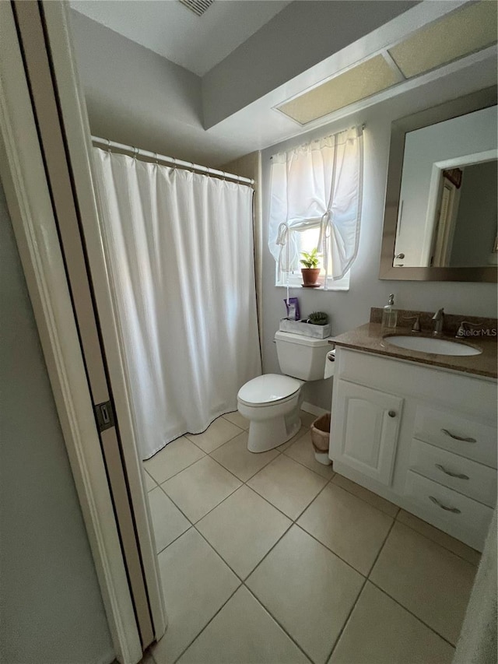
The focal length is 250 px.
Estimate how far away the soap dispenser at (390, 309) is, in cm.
154.3
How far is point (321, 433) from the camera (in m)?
1.630
